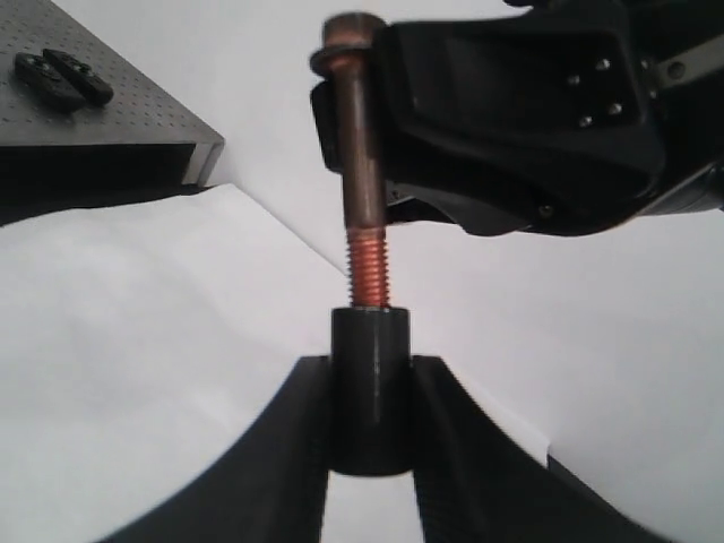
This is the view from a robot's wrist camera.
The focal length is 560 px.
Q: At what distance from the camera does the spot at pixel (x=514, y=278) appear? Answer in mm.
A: The camera is 720 mm from the spot at pixel (x=514, y=278).
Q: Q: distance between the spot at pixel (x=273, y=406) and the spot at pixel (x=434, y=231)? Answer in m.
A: Approximately 0.67 m.
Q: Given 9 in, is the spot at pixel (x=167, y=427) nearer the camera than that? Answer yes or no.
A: no
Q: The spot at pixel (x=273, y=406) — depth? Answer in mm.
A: Close to 92 mm.
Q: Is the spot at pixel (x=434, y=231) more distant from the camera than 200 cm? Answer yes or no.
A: no
